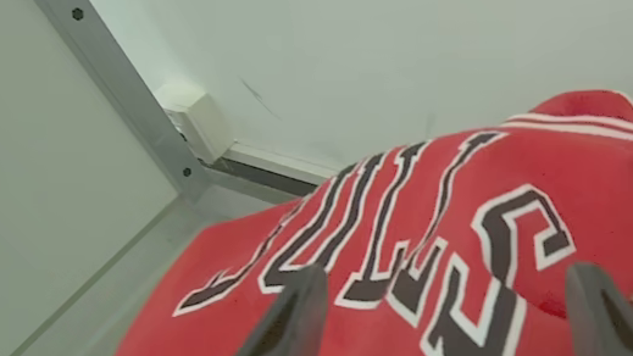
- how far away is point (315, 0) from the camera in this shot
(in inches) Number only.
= 23
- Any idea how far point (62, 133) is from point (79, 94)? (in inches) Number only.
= 2
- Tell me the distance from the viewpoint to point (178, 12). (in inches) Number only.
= 28
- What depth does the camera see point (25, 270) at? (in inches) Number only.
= 26
